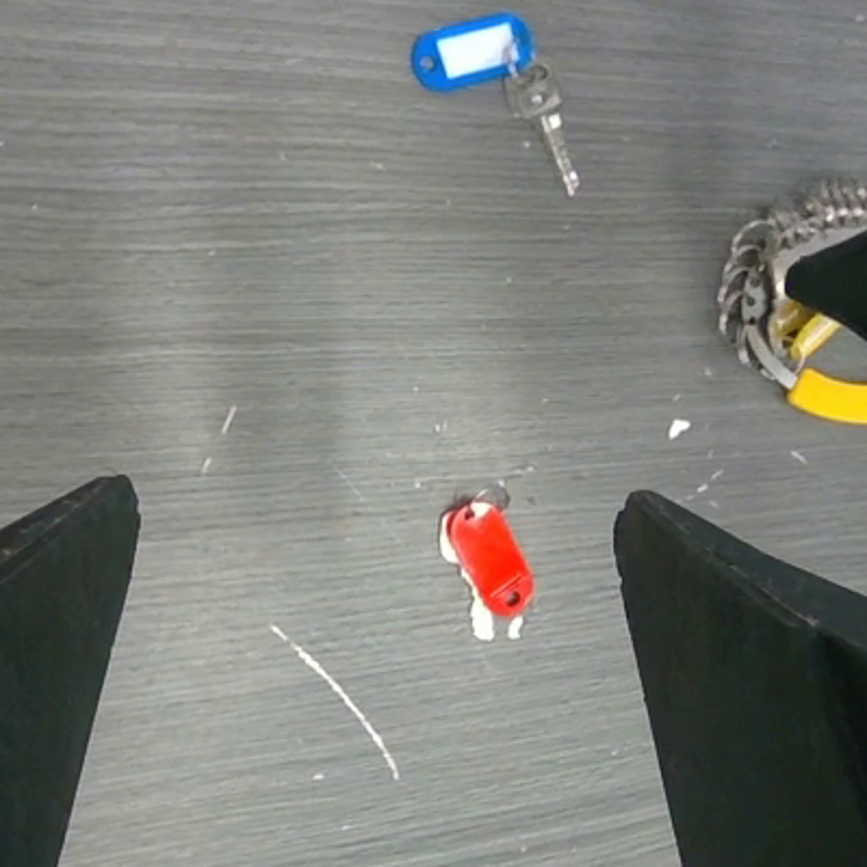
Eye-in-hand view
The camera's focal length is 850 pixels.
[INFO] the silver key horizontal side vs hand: right
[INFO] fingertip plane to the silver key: 22cm
